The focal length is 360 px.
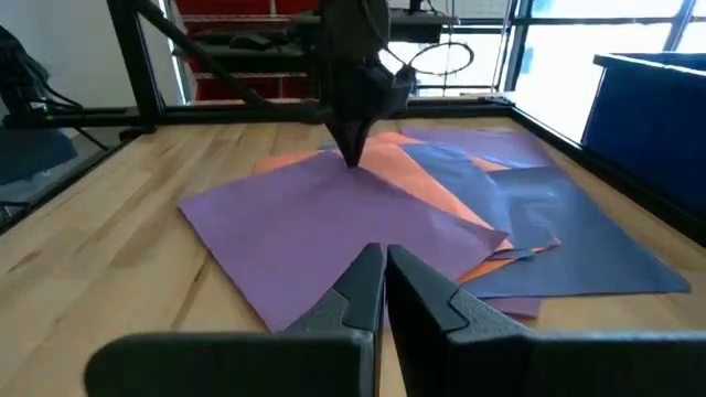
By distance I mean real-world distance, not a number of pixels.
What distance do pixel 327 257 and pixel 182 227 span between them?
0.171 metres

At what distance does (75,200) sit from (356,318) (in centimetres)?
52.3

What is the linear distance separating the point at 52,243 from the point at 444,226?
1.350 ft

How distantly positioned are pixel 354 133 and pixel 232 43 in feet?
2.196

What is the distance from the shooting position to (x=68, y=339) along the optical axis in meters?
0.264

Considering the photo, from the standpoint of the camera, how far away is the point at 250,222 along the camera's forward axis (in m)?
0.399

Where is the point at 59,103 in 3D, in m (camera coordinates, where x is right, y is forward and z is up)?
(-0.598, 0.720, 0.197)

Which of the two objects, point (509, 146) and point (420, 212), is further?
point (509, 146)

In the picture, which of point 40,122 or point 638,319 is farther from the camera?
point 40,122

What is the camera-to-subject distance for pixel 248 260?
0.342 meters

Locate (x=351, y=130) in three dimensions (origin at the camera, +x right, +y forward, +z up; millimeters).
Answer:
(-3, 464, 90)

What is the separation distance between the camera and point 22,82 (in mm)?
664

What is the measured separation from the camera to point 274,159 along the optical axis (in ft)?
1.813

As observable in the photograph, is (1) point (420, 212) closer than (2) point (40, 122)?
Yes

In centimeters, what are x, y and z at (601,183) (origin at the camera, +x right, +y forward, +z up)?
(33.9, 48.4, 2.3)

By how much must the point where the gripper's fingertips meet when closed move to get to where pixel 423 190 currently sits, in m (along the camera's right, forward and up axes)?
(0.078, 0.348, 0.031)

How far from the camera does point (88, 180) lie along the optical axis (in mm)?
495

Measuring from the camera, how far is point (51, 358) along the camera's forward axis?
0.250 metres

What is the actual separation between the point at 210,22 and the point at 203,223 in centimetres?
196.2

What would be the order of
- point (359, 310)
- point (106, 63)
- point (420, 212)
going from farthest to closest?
point (106, 63) → point (420, 212) → point (359, 310)

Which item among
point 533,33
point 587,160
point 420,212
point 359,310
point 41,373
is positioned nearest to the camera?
point 359,310

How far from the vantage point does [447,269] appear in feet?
1.081

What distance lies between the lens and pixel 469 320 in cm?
6.2

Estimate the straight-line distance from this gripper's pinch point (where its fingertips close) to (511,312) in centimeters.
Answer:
22.3

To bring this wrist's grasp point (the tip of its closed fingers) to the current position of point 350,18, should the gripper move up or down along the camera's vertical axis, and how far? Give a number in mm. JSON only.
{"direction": "up", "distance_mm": 200}

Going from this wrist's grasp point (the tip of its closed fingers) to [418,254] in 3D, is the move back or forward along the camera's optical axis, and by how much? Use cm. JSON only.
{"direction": "forward", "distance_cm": 23.9}
